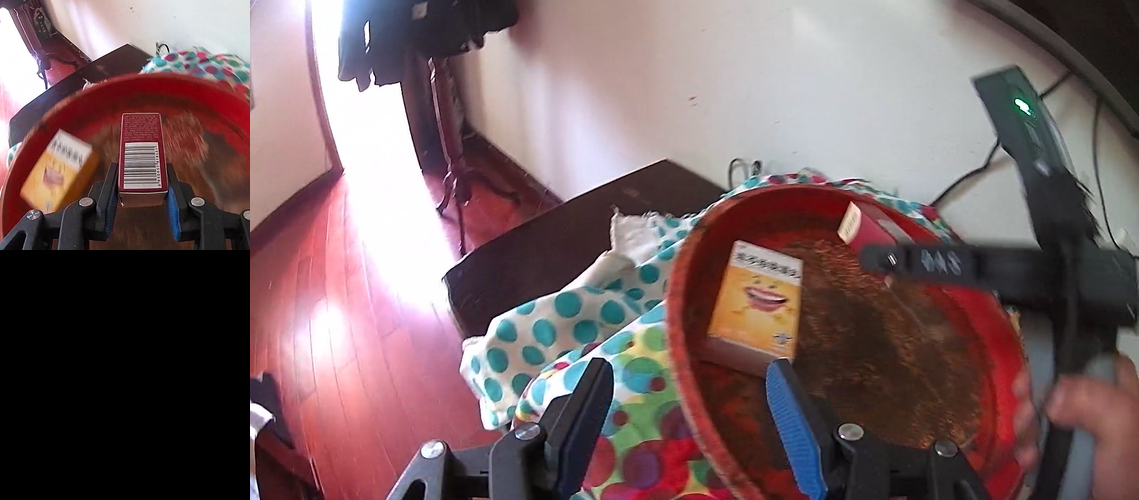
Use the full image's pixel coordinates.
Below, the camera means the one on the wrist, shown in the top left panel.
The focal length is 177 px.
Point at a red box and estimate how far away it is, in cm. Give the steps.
Location: (143, 155)
Edge pixels: (118, 160), (165, 159)
Size in the image = √((165 − 118)² + (160 − 159)²) = 47 px
Real size ≈ 2.8 cm
Depth = focal length × real size / size in the image = 177 × 2.8 / 47 = 10.5 cm
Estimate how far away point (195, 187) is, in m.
0.168
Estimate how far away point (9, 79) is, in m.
1.378
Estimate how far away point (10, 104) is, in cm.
117.3
